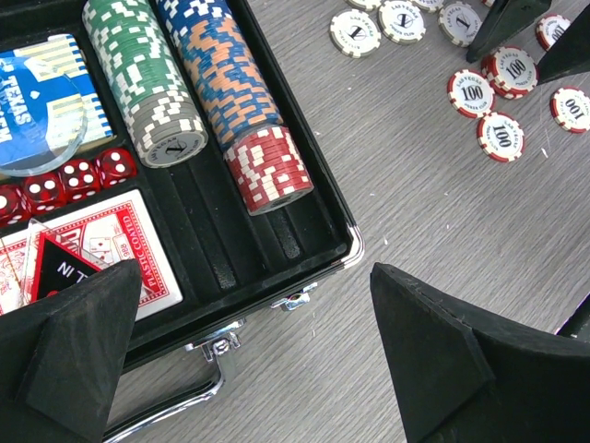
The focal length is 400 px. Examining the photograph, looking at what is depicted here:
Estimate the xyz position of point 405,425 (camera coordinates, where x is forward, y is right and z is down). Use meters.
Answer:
(0.118, 0.032, 0.059)

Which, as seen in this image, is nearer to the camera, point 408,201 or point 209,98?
point 209,98

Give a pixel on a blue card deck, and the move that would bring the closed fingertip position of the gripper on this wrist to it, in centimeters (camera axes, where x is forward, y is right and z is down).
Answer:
[0, 111], offset (4.3, -13.6, -7.5)

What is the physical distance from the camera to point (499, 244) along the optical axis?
0.297 metres

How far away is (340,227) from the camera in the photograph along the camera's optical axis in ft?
0.760

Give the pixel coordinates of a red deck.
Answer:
(106, 242)

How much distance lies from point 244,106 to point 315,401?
0.574 ft

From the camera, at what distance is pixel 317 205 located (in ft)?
0.778

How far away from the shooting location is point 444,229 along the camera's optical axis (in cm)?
28.8

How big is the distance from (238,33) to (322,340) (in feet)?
0.619

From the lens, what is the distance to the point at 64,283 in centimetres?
18.4

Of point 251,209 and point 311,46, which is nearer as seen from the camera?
point 251,209

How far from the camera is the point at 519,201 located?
0.310 metres

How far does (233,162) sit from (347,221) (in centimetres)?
7.2

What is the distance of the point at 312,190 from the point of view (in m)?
0.237

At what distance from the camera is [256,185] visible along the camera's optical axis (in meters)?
0.211

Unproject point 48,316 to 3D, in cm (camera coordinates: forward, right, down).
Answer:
(8.5, -5.6, 2.1)

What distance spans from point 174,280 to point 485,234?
0.219 m

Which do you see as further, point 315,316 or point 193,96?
point 315,316
